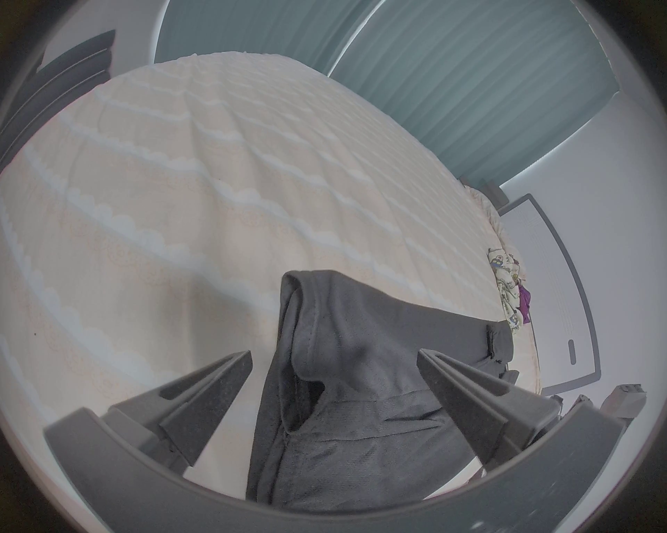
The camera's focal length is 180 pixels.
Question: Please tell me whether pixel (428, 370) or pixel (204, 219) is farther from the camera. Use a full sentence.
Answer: Given pixel (428, 370) and pixel (204, 219), the farther one from the lens is pixel (204, 219).

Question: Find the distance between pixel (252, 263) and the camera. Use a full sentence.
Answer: The distance from the camera to pixel (252, 263) is 13 cm.

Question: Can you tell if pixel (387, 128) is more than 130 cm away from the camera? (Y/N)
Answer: N

